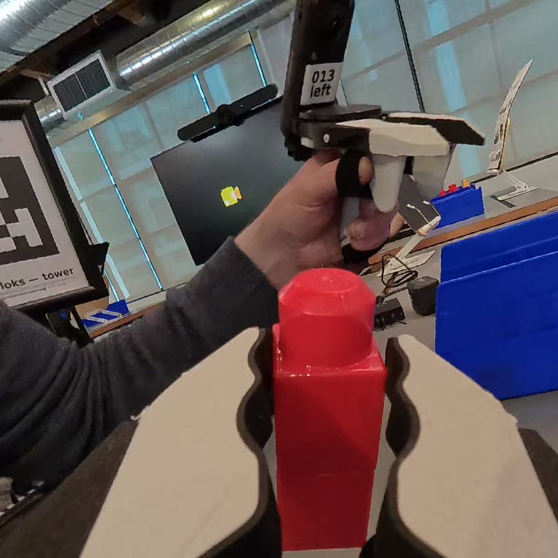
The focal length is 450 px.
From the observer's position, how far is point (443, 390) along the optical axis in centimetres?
9.5

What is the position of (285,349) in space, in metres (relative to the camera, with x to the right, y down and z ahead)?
(0.002, 0.021, 0.124)

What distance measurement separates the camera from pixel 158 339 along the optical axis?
43.7 cm

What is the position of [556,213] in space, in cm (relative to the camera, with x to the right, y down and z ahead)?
(28.4, -6.1, 45.7)

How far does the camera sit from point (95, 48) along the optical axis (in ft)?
17.243

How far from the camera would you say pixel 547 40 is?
173.61 inches

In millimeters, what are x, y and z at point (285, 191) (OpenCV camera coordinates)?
(10, -68, 421)

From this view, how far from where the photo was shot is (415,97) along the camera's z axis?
4.863 metres

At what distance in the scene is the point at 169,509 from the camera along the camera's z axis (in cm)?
6.9

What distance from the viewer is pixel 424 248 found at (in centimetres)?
179.2

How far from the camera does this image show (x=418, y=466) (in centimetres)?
7.4

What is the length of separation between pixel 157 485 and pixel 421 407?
5.4cm

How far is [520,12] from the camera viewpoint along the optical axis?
14.612 ft
